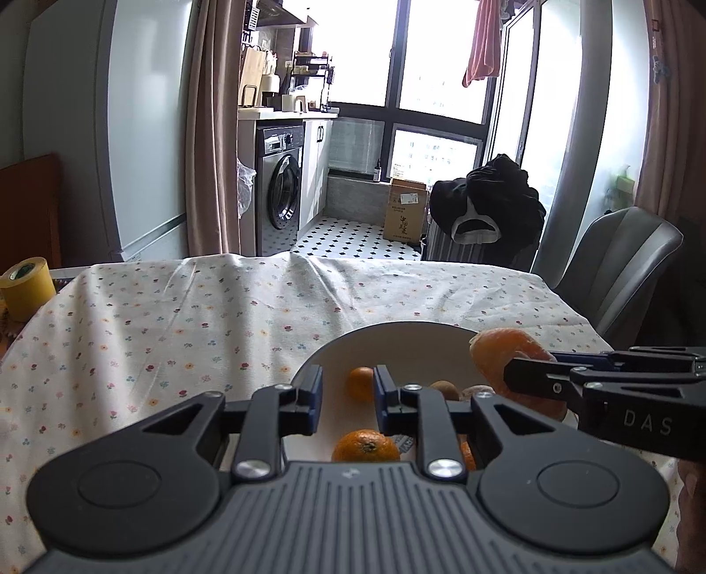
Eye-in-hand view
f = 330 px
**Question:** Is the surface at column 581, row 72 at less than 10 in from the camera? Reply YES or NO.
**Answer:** NO

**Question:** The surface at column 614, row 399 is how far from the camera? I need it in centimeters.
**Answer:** About 8.3 cm from the camera.

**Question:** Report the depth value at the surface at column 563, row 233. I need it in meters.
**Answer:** 1.077 m or so.

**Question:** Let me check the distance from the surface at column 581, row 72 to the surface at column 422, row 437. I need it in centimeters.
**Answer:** Somewhere around 140.4 cm.

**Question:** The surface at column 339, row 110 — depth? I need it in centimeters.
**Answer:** The camera is 249.8 cm from the surface at column 339, row 110.

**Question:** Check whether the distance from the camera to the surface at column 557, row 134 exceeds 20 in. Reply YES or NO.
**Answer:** YES

